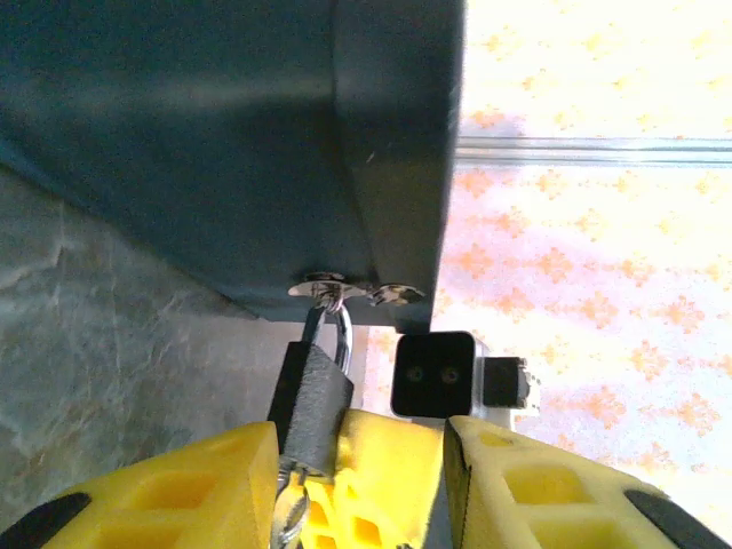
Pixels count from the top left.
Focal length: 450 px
Still short of the padlock @ <315, 395> after the jaws advance 0.042 m straight ahead? True or false?
false

so is the padlock @ <315, 395> left of the tool tip or what
True or false?
true

